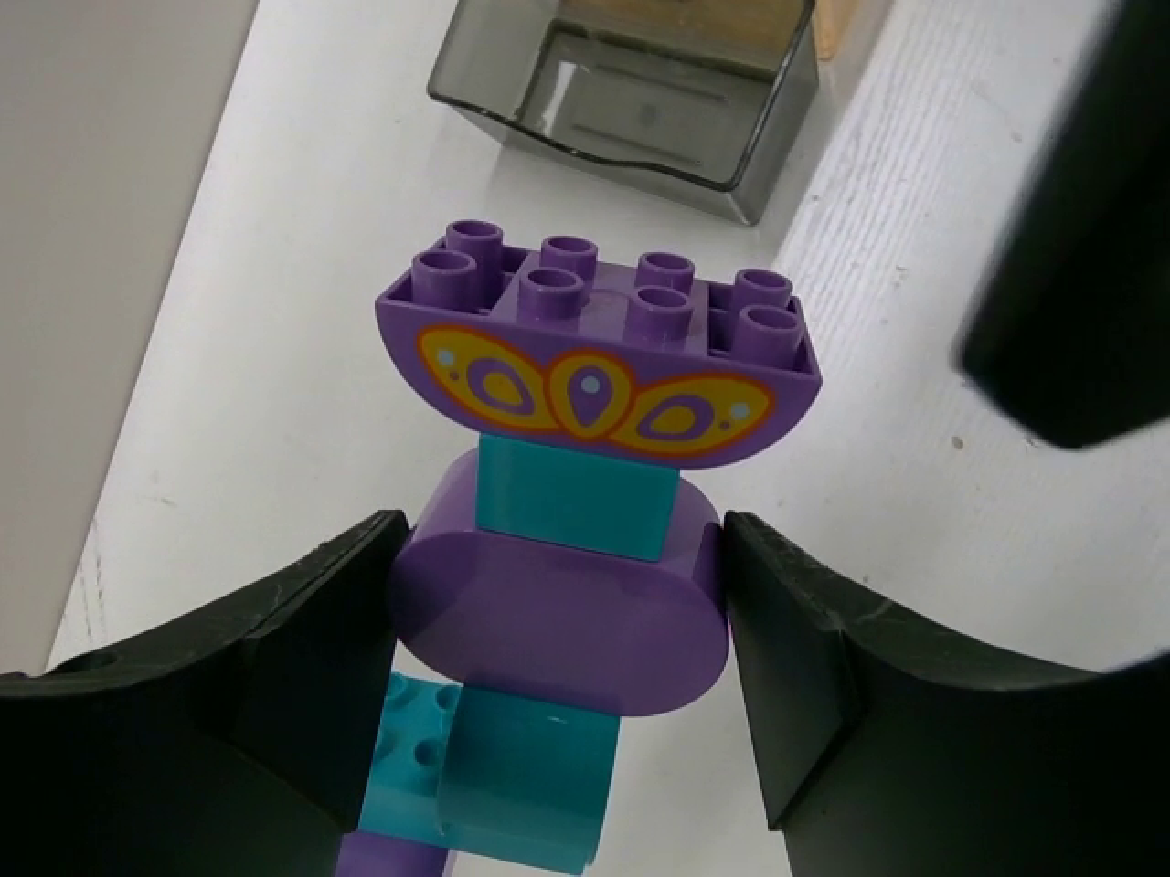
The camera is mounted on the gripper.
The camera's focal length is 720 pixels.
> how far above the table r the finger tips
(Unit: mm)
I'd estimate 201 millimeters.
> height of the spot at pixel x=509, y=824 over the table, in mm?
It's 218 millimeters up.
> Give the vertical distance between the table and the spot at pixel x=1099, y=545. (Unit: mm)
Its height is 0 millimeters.
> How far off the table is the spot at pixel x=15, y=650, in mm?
It's 20 millimeters up.
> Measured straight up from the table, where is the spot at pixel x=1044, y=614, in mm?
Its height is 0 millimeters.
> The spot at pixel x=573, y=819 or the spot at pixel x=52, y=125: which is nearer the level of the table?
It's the spot at pixel x=52, y=125.
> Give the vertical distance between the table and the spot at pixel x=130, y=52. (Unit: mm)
Its height is 61 millimeters.
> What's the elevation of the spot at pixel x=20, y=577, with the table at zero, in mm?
Its height is 32 millimeters.
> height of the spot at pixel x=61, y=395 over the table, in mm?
It's 42 millimeters up.
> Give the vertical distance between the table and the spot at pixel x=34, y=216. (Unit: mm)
It's 85 millimeters up.
